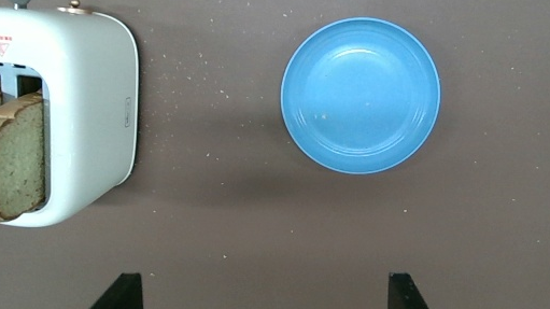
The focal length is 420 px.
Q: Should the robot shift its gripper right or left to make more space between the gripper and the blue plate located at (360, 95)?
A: left
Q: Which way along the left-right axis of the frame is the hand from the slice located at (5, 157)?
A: right
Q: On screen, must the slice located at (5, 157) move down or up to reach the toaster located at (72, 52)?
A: up
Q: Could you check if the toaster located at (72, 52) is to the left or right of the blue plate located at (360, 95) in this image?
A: left
